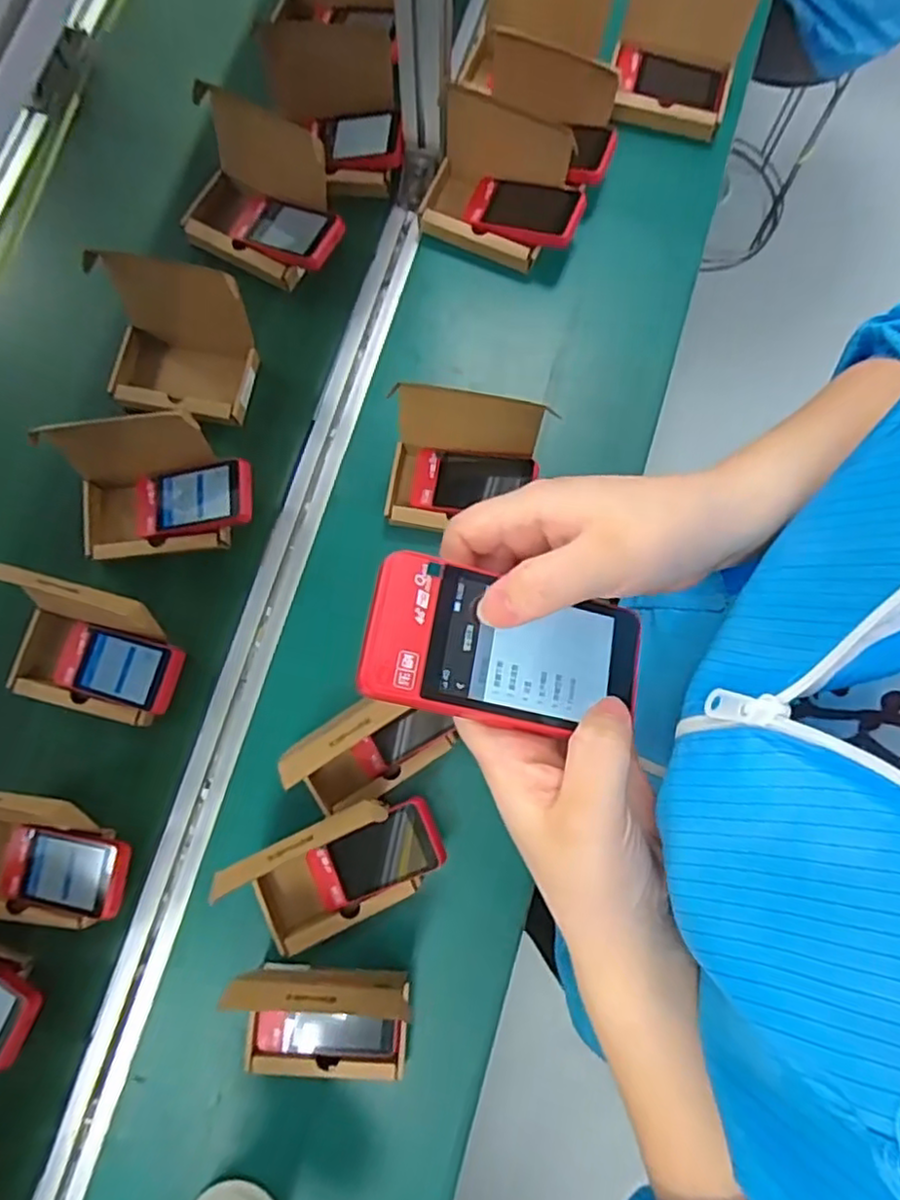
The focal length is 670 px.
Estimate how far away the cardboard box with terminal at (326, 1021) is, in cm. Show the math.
Opposite edges: (219, 1008), (410, 1020)
True size ≈ 15.7 cm
Apparent size = √((410 - 219)² + (1020 - 1008)²) = 191 px
Depth = focal length × true size / apparent size = 670 × 15.7 / 191 = 55.1 cm
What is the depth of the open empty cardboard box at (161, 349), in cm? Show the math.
Opposite edges: (86, 251), (240, 426)
True size ≈ 24.1 cm
Apparent size = √((240 - 86)² + (426 - 251)²) = 233 px
Depth = focal length × true size / apparent size = 670 × 24.1 / 233 = 69.3 cm
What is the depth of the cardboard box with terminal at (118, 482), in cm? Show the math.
Opposite edges: (29, 433), (251, 518)
True size ≈ 23.3 cm
Apparent size = √((251 - 29)² + (518 - 433)²) = 238 px
Depth = focal length × true size / apparent size = 670 × 23.3 / 238 = 65.6 cm
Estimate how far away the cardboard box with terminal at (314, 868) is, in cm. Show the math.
Opposite edges: (212, 904), (423, 799)
True size ≈ 20.1 cm
Apparent size = √((423 - 212)² + (904 - 799)²) = 236 px
Depth = focal length × true size / apparent size = 670 × 20.1 / 236 = 57.1 cm
